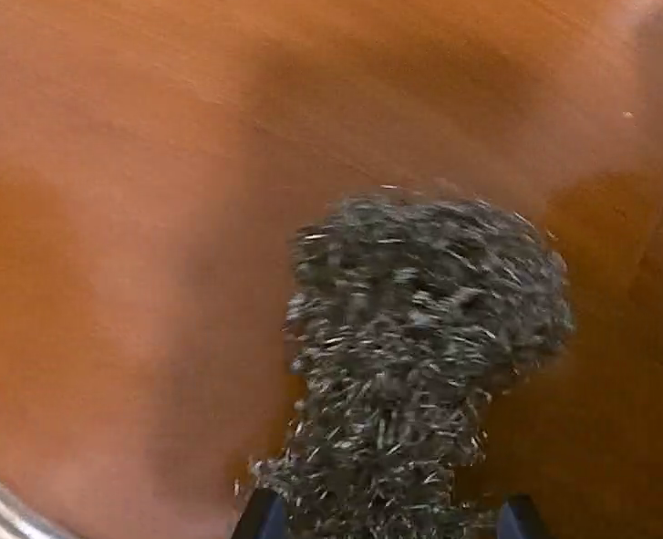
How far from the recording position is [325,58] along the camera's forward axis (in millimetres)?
168

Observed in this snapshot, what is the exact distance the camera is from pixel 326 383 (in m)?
0.136

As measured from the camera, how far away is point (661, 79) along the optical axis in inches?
6.38

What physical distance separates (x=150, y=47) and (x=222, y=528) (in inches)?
6.09

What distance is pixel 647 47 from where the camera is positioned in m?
0.164

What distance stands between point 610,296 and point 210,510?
0.134m

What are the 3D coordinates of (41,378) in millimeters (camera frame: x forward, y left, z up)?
(158, 92, -31)

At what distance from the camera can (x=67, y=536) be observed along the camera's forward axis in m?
0.149

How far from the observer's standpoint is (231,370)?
15.5 centimetres

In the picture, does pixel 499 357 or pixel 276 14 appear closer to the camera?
pixel 499 357

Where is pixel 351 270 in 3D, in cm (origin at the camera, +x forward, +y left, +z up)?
(14.0, -0.5, 0.0)

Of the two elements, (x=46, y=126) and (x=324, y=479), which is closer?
(x=324, y=479)

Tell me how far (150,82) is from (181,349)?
8.7 cm

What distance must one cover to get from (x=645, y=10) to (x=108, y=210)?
0.643ft

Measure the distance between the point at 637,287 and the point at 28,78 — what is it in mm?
218

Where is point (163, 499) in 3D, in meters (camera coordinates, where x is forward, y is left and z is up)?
(0.150, 0.051, -0.065)

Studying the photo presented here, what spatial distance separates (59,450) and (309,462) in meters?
0.083

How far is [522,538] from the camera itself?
8.9cm

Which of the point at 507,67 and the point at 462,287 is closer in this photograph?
the point at 462,287

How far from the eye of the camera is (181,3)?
17.5cm

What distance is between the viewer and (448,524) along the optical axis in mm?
129
